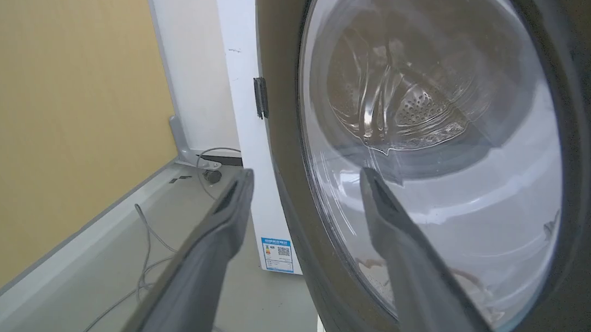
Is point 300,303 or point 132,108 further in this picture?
point 132,108

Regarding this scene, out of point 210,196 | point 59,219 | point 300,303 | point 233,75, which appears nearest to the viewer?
point 233,75

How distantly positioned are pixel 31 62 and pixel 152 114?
385mm

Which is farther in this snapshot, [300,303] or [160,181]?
[160,181]

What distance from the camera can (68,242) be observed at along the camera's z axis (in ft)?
2.51

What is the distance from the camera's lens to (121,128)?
2.889 ft

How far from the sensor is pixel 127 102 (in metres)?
0.89

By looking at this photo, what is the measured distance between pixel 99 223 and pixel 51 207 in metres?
0.17

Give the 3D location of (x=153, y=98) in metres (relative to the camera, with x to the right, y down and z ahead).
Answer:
(-0.515, -0.244, 0.982)

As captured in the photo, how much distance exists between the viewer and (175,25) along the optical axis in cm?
94.3

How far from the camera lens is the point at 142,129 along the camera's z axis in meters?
0.96

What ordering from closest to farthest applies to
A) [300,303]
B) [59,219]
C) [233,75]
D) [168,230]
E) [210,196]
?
1. [233,75]
2. [300,303]
3. [59,219]
4. [168,230]
5. [210,196]

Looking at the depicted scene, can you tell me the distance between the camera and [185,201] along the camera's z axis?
101.5 centimetres

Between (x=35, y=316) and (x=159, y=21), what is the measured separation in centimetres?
94.4

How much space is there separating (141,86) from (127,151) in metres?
0.23

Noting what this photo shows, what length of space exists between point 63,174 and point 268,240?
59.4 centimetres

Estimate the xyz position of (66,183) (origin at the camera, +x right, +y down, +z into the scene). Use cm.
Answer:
(-62.5, 4.8, 74.3)

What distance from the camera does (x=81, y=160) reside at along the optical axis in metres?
0.77

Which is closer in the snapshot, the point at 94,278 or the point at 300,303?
the point at 300,303

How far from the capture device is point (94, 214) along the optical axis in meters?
0.83

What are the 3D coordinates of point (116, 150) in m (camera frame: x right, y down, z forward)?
(-0.573, -0.048, 0.873)

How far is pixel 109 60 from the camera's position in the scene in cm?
81.1

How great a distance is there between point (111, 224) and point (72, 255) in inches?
5.41
